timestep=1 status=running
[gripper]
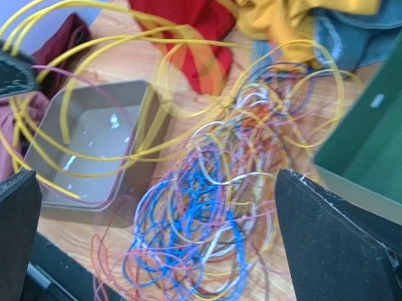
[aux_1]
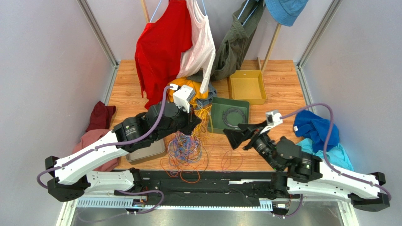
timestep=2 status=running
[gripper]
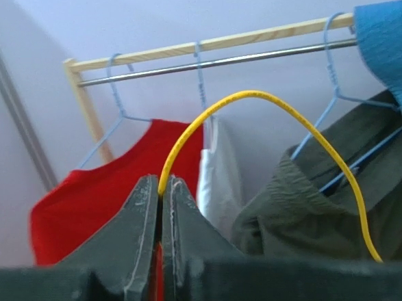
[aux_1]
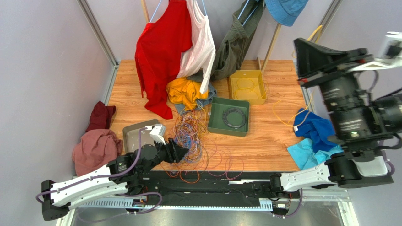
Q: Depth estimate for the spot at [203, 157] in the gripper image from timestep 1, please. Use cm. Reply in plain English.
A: Estimated at 47.9 cm.
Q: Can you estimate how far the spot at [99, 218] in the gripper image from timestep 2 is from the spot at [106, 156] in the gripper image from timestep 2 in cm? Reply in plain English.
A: My estimate is 15.4 cm.
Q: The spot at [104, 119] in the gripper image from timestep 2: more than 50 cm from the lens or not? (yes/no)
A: Yes.
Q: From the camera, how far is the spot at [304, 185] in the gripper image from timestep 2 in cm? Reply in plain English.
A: It's 53.2 cm away.
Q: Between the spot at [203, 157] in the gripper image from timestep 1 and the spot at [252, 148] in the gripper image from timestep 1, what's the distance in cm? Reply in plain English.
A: Straight line: 5.7 cm.
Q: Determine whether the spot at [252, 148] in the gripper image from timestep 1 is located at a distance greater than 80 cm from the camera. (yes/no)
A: No.
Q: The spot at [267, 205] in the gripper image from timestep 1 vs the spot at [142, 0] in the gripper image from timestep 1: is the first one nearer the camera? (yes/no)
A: Yes.
